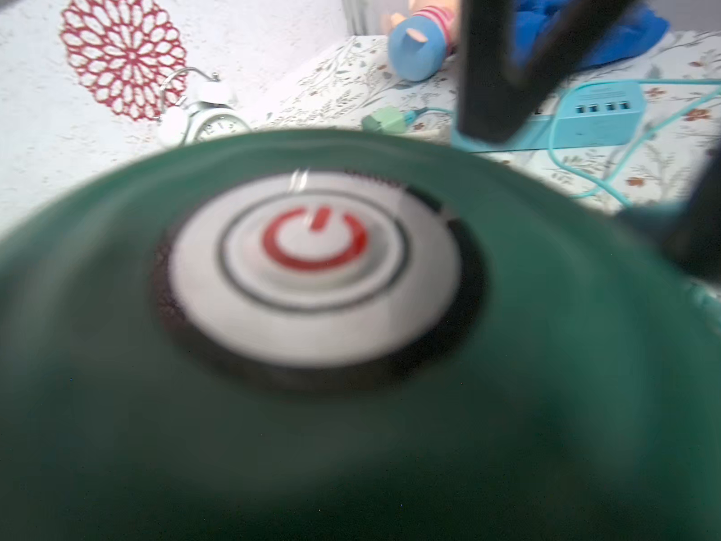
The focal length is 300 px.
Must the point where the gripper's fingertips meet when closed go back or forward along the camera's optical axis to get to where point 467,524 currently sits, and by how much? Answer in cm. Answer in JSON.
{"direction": "back", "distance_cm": 3.3}

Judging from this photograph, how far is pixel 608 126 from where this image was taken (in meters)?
0.296

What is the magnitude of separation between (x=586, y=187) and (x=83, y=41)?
619mm

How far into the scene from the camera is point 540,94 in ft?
0.273

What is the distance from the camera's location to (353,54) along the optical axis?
1.795 ft

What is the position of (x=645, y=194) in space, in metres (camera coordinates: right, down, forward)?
(0.223, -0.056, 0.271)

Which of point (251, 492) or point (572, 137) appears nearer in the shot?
point (251, 492)

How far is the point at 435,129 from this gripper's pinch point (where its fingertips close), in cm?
36.6

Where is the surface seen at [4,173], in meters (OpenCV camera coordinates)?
(-0.486, -0.125, 0.353)

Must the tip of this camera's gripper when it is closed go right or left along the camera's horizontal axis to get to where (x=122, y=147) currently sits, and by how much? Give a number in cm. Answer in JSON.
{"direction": "left", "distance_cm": 37.4}

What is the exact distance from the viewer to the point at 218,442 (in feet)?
0.278

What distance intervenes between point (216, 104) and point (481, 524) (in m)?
0.404

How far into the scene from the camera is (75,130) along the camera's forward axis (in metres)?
0.393

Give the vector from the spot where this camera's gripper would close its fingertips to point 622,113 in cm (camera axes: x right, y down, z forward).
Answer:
(23.3, -17.5, 19.4)

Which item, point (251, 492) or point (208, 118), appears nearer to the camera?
point (251, 492)

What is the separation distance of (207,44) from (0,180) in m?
0.359

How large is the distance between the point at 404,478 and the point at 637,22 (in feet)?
1.613

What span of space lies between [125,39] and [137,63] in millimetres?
29

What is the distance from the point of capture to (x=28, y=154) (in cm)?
36.3

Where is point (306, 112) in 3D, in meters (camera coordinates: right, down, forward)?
(-0.092, -0.241, 0.484)

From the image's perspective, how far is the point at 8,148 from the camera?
34.7cm

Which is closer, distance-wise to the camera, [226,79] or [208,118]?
[208,118]

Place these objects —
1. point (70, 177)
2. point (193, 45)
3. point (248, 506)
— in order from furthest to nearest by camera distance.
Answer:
point (193, 45), point (70, 177), point (248, 506)

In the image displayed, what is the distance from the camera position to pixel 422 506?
0.231 ft

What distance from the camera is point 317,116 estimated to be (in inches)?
18.38

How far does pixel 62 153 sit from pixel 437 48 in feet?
1.811

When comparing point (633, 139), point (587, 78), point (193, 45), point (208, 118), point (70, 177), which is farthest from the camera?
point (193, 45)
